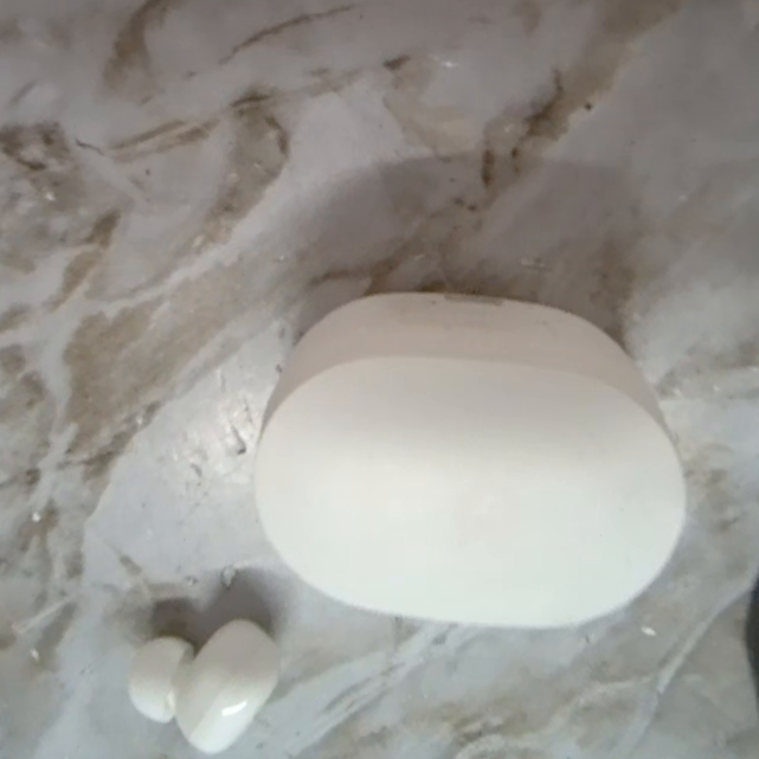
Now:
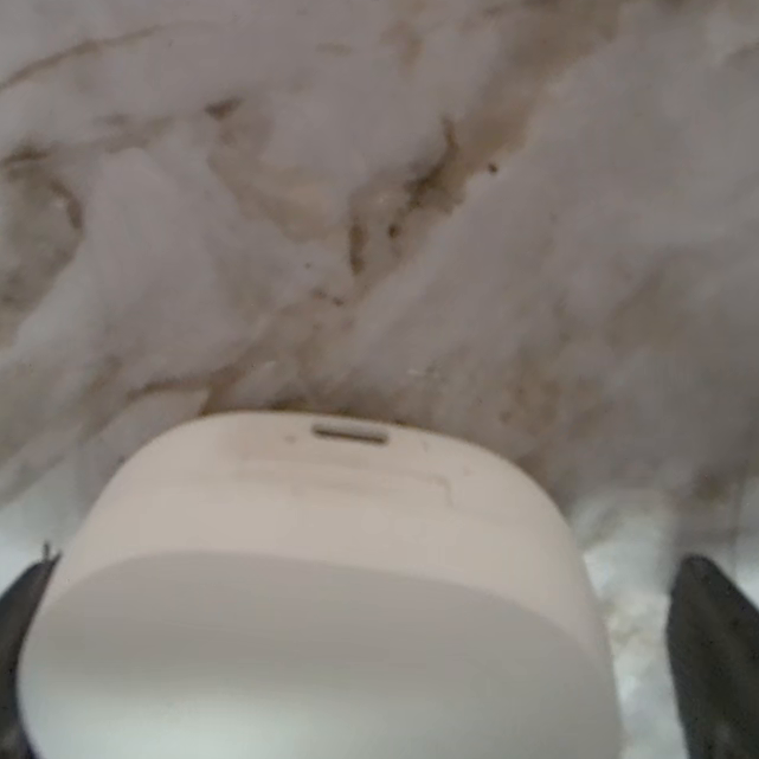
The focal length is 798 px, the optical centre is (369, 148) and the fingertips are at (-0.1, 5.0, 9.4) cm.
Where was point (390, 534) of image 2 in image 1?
[527, 353]
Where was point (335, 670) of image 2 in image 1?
[492, 444]
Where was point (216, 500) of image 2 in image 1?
[388, 333]
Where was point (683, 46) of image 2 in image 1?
[726, 17]
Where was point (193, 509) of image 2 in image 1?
[372, 338]
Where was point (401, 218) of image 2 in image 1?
[521, 143]
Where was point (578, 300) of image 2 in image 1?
[649, 204]
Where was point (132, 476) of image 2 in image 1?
[318, 331]
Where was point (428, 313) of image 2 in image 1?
[538, 215]
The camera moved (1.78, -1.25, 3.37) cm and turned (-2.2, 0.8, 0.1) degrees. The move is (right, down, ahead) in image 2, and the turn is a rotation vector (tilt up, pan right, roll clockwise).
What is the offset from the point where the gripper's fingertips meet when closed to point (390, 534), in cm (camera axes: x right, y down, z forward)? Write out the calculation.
Same point in image 1: (527, 353)
Lens distortion: small
Corrected for the turn = (527, 353) rotated by (2.2, -0.8, -0.1) degrees = (514, 320)
Disparity in y = 320 - 534 = -214 px
Pixels from centre = 320 - 148 = 172 px
Depth = (focal length × move down - pixels from centre × move ahead) / disparity = (798 × (-1.25) - 172 × 3.37) / (-214) = (-997.5 - 579.64) / (-214) = -1577.14 / (-214) = 7.4 cm
Right of the camera ≈ 0.2 cm
Down from the camera ≈ 3.3 cm
Offset = (right, down, depth) - fingertips = (0.2, 3.3, 7.4) - (-0.1, 5.0, 9.4) = (0.3, -1.7, -2.0) cm
Would the fingertips close on that exact spot? no
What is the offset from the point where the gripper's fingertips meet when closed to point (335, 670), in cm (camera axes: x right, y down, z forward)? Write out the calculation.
Same point in image 1: (492, 444)
Lens distortion: small
Corrected for the turn = (492, 444) rotated by (2.2, -0.8, -0.1) degrees = (480, 409)
Disparity in y = 409 - 670 = -261 px
Pixels from centre = 409 - 148 = 261 px
Depth = (focal length × move down - pixels from centre × move ahead) / disparity = (798 × (-1.25) - 261 × 3.37) / (-261) = (-997.5 - 879.57) / (-261) = -1877.07 / (-261) = 7.2 cm
Right of the camera ≈ -0.3 cm
Down from the camera ≈ 4.4 cm
Offset = (right, down, depth) - fingertips = (-0.3, 4.4, 7.2) - (-0.1, 5.0, 9.4) = (-0.2, -0.6, -2.2) cm
Would the fingertips close on that exact spot? maybe
